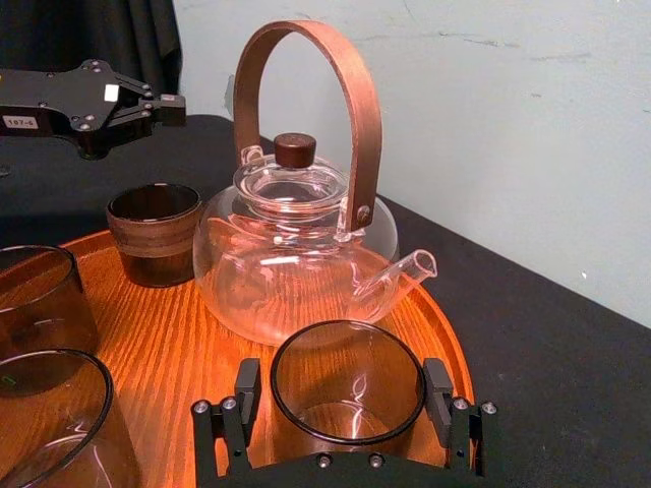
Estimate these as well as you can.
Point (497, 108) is thirteen centimetres above the work surface.
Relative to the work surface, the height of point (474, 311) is zero centimetres.
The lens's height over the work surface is twenty centimetres.
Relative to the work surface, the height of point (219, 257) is six centimetres.
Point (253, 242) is seven centimetres above the work surface.
